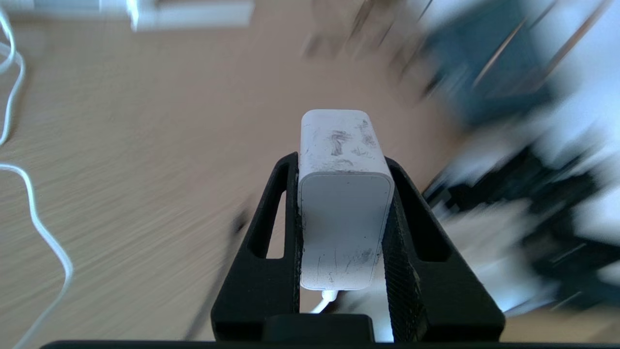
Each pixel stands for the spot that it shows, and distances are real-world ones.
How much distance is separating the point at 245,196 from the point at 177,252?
97mm

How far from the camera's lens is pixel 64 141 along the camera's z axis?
277mm

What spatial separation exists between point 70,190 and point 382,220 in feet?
0.94

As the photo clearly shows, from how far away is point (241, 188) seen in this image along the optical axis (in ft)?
1.23

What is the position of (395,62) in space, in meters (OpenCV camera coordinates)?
(0.176, -0.232, 0.640)

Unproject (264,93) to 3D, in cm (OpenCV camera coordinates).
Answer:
(-5.7, -11.1, 41.8)

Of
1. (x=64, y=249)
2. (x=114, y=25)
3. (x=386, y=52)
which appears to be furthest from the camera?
(x=386, y=52)

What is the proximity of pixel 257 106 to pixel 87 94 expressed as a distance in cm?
18.1

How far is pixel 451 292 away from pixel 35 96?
34.4 centimetres

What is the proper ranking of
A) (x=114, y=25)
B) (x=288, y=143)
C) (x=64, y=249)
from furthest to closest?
1. (x=288, y=143)
2. (x=114, y=25)
3. (x=64, y=249)

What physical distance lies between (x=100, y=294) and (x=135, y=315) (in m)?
0.04

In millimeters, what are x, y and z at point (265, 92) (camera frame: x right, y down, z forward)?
(-56, -113, 419)

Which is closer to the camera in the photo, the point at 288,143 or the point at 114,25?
the point at 114,25

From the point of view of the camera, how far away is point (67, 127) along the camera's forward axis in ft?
0.92

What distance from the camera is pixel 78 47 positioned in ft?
0.97

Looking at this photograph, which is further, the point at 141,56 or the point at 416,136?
the point at 416,136

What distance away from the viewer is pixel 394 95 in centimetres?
61.7

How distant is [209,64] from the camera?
375 mm

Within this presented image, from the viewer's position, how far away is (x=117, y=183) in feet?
0.98

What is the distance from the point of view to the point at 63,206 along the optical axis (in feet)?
0.88

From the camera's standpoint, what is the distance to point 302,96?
459 millimetres

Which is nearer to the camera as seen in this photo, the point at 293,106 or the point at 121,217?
the point at 121,217

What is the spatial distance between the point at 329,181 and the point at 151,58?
32.1 cm
